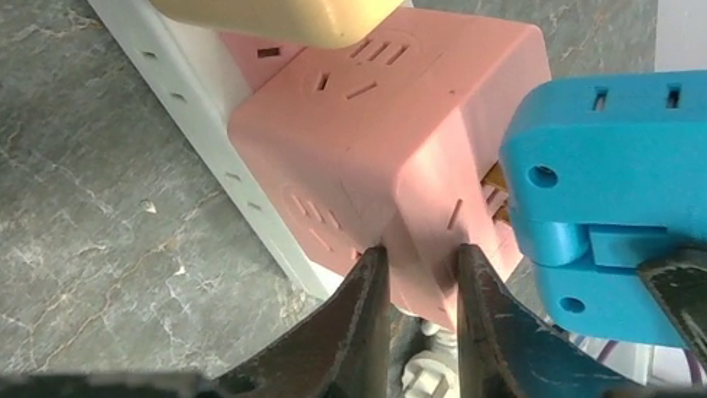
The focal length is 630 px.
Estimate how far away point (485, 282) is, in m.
0.12
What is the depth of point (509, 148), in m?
0.12
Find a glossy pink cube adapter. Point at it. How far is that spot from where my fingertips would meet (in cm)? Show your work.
Where the fingertips would meet: pixel (420, 261), depth ~ 14.9 cm
Glossy pink cube adapter: pixel (366, 133), depth ~ 13.9 cm
Ahead = object depth - fingertip depth = 13.9 - 14.9 = -1.0 cm
Right of the fingertips ~ -1.2 cm
Down from the fingertips ~ -2.9 cm
Distance = sqrt(ahead**2 + right**2 + down**2) = sqrt((-1.0)**2 + (-1.2)**2 + (-2.9)**2) = 3.3 cm
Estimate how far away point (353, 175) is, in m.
0.14
